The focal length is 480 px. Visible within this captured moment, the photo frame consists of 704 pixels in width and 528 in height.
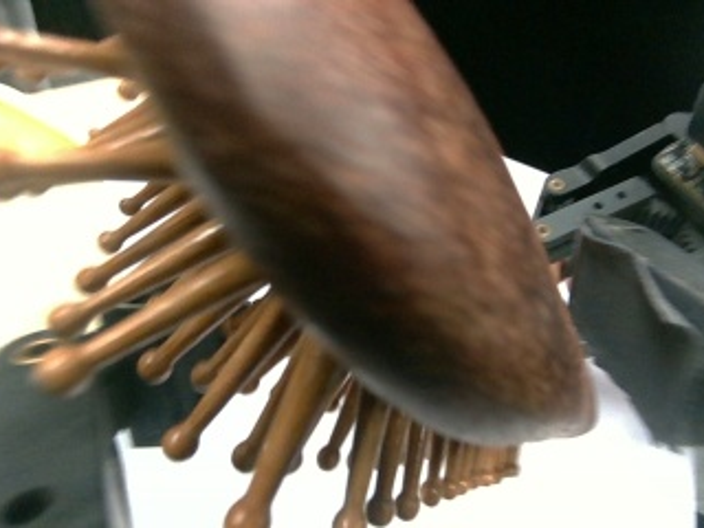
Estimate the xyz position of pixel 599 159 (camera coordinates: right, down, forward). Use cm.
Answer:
(9.5, -4.0, 17.7)

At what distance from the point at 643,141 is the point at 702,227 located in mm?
40

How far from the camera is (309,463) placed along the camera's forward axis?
215mm

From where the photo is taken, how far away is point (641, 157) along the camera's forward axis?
0.17m

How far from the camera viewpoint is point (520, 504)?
0.690 feet

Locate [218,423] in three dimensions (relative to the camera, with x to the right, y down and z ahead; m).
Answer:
(-0.061, 0.073, 0.222)

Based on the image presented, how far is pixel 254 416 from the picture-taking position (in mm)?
227

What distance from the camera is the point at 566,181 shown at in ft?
0.58

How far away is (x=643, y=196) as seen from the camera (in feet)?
0.54

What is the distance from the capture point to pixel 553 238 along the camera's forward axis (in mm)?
168

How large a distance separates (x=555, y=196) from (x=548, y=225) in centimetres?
1.2

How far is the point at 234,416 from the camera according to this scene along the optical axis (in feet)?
0.74

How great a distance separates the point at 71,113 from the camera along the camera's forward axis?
0.45 m

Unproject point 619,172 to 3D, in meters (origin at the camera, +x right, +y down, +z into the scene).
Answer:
(0.100, -0.034, 0.173)
